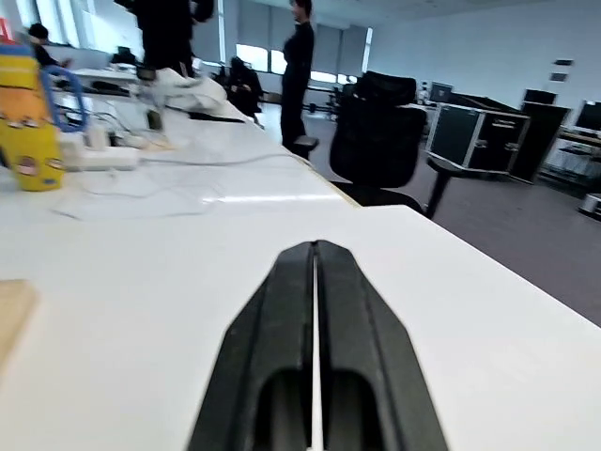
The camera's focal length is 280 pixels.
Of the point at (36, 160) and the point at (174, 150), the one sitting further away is the point at (174, 150).
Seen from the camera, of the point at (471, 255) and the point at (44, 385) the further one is the point at (471, 255).
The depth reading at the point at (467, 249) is 0.46 m.
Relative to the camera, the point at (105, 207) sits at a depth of 0.46 m.
